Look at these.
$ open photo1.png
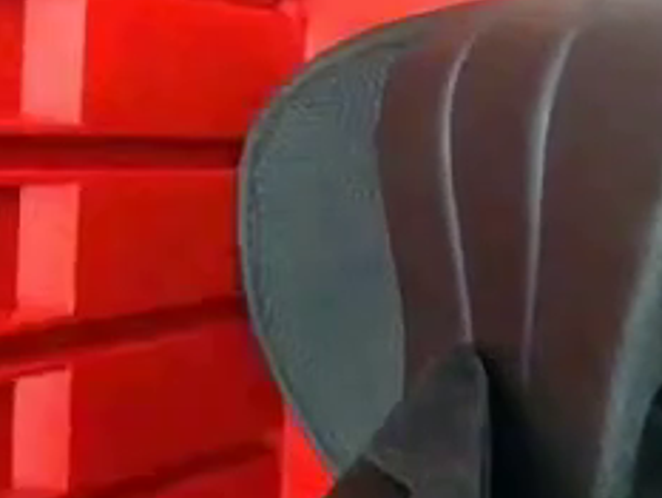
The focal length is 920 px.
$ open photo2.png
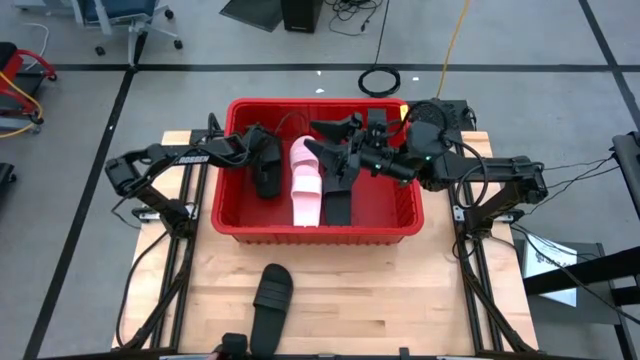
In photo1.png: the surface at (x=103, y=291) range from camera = 15.7 cm.
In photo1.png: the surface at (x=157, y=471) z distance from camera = 16.9 cm.
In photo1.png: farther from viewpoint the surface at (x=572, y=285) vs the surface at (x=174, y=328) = The surface at (x=174, y=328).
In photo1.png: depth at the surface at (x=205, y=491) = 17.7 cm.
